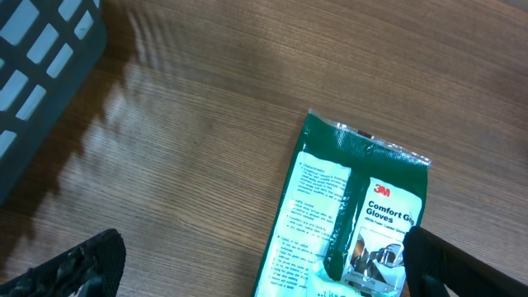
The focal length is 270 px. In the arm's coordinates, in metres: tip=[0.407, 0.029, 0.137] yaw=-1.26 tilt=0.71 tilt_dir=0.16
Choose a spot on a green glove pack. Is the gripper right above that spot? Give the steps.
Green glove pack: pixel (352, 203)
Spot straight below the gripper: (241, 226)
Gap right in the image ≈ 0.098 m
Gap up in the image ≈ 0.021 m
Image right, in the arm's axes = (cos(yaw), sin(yaw)) = (cos(-1.26), sin(-1.26)) = (0.306, -0.952)
Image up, in the arm's axes = (-sin(yaw), cos(yaw)) = (0.952, 0.306)
Move = gap right × image right + gap up × image up = 0.098 × (0.306, -0.952) + 0.021 × (0.952, 0.306) = (0.050, -0.087) m
Target = tip + move = (0.407, 0.029) + (0.050, -0.087) = (0.457, -0.058) m
Distance to move = √(0.050² + (-0.087)²) = 0.100 m
Lined up (within 0.02 m)? 0.100 ≥ 0.02, so no
